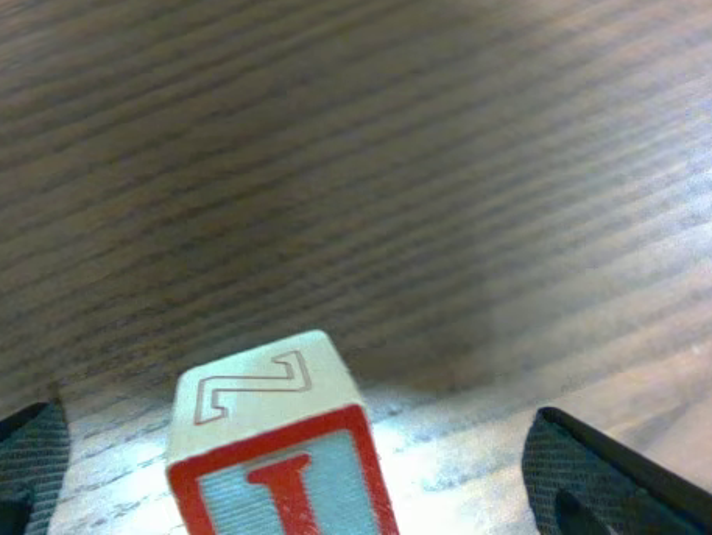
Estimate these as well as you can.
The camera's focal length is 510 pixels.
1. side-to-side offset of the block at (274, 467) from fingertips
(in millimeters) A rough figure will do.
Left 1 millimeter
